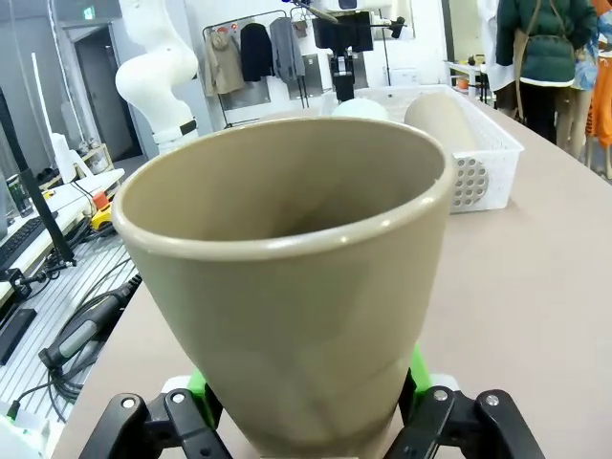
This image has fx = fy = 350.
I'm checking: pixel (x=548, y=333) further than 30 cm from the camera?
nope
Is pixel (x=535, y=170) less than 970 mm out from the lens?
yep
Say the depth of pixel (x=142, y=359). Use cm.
~25 cm
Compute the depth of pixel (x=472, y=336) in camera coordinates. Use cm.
~22 cm
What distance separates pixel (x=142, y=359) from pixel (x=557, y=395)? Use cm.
~30 cm
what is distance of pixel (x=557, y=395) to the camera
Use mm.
~161 mm
